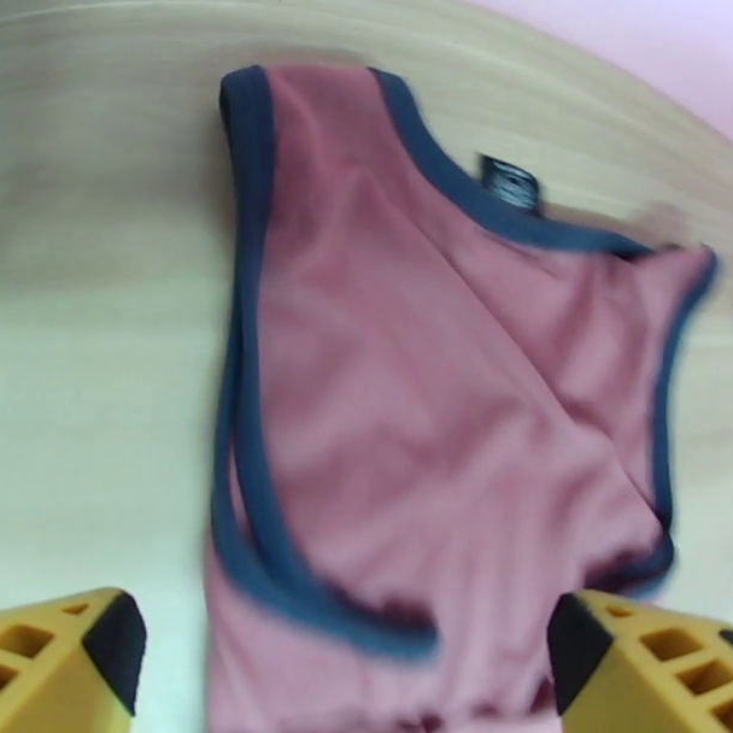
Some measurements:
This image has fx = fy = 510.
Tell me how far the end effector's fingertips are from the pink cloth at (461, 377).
15.1 centimeters.
